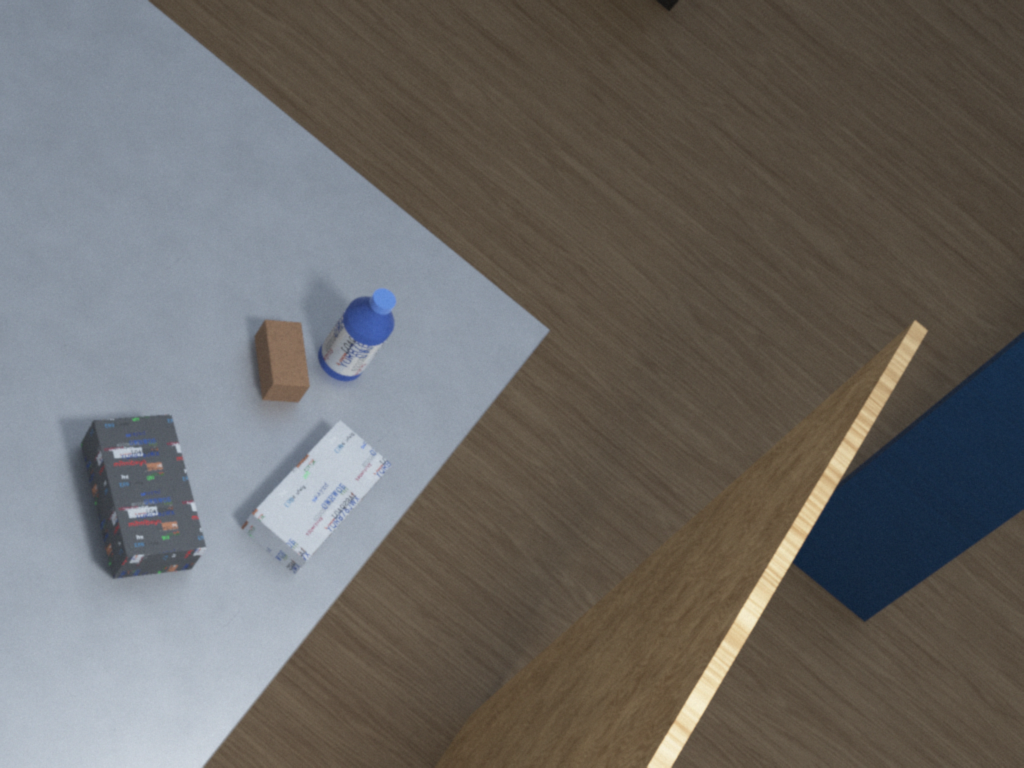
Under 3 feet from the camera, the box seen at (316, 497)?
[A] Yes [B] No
[B] No
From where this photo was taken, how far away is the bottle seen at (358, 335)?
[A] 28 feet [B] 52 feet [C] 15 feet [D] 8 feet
[D] 8 feet
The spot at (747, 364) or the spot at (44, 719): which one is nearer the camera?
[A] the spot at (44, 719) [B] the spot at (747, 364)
[A] the spot at (44, 719)
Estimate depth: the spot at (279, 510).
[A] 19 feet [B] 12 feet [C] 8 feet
[C] 8 feet
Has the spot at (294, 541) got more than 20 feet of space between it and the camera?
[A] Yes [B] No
[B] No
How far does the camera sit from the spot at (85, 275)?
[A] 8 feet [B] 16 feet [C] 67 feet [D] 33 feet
[A] 8 feet
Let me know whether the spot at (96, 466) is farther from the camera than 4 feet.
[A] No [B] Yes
[B] Yes
